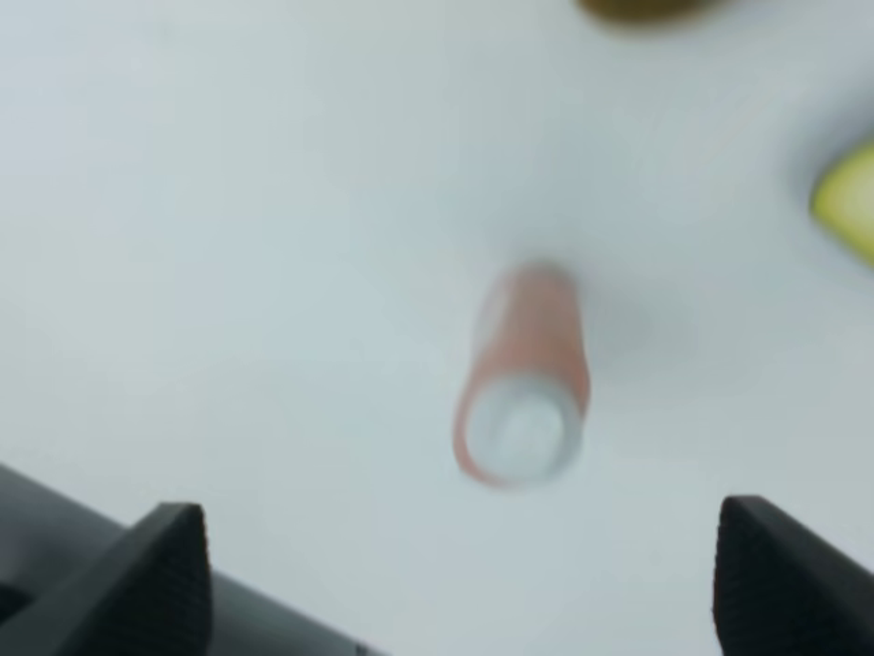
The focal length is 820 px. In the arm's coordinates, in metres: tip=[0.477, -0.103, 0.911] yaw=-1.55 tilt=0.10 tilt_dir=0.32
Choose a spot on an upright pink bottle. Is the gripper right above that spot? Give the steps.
Upright pink bottle: pixel (525, 376)
Going straight down, the gripper lands at: (460, 271)
Error right in the image ~ 0.015 m
Error up in the image ~ -0.002 m
Image right, in the arm's axes = (cos(yaw), sin(yaw)) = (cos(-1.55), sin(-1.55)) = (0.021, -1.000)
Image up, in the arm's axes = (-sin(yaw), cos(yaw)) = (1.000, 0.021)
Move = error right * image right + error up * image up = 0.015 * (0.021, -1.000) + (-0.002) * (1.000, 0.021) = (-0.002, -0.015) m
Target = tip + move = (0.477, -0.103) + (-0.002, -0.015) = (0.475, -0.118) m
Distance to move = sqrt((-0.002)**2 + (-0.015)**2) = 0.015 m
Lined up (within 0.02 m)? 0.015 < 0.02, so yes
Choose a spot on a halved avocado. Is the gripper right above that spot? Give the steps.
Halved avocado: pixel (852, 200)
Going straight down, the gripper lands at: (460, 271)
Error right in the image ~ 0.120 m
Error up in the image ~ 0.028 m
Image right, in the arm's axes = (cos(yaw), sin(yaw)) = (cos(-1.55), sin(-1.55)) = (0.021, -1.000)
Image up, in the arm's axes = (-sin(yaw), cos(yaw)) = (1.000, 0.021)
Move = error right * image right + error up * image up = 0.120 * (0.021, -1.000) + 0.028 * (1.000, 0.021) = (0.031, -0.119) m
Target = tip + move = (0.477, -0.103) + (0.031, -0.119) = (0.508, -0.222) m
Distance to move = sqrt(0.031**2 + (-0.119)**2) = 0.123 m
Lined up (within 0.02 m)? 0.123 >= 0.02, so no
